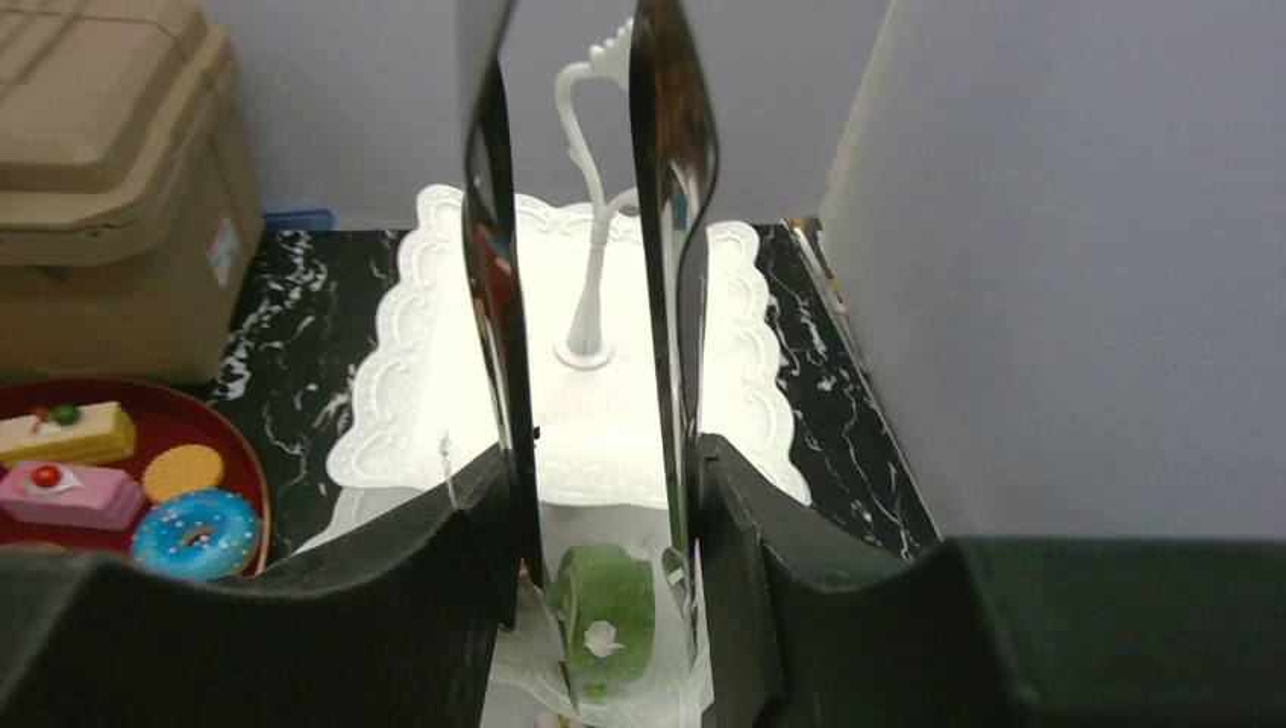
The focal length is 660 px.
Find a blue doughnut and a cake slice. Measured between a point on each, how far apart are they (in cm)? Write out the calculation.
Blue doughnut: at (199, 534), depth: about 40.4 cm
Cake slice: at (82, 496), depth: about 40.0 cm
Gap in the image plane: about 7.4 cm
Depth gap = 40.4 - 40.0 = 0.4 cm
Total distance = sqrt(gap in the image plane^2 + depth gap^2) = sqrt(7.4^2 + 0.4^2) = 7.4 cm
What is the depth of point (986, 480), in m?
0.500
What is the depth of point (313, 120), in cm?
57.6
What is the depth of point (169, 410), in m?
0.475
